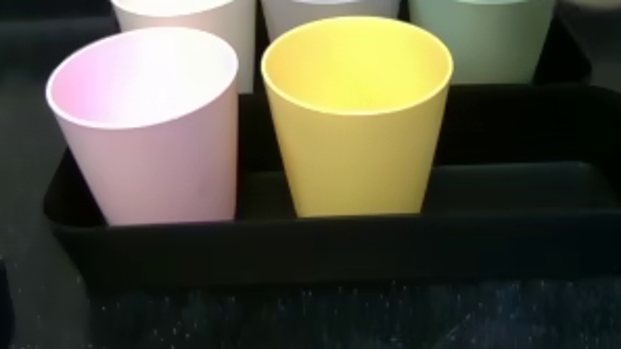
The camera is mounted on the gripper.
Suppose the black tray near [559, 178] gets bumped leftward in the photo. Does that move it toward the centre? yes
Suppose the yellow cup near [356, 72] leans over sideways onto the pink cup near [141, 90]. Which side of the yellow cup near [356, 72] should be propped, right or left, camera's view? left
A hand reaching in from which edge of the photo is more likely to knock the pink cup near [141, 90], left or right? left
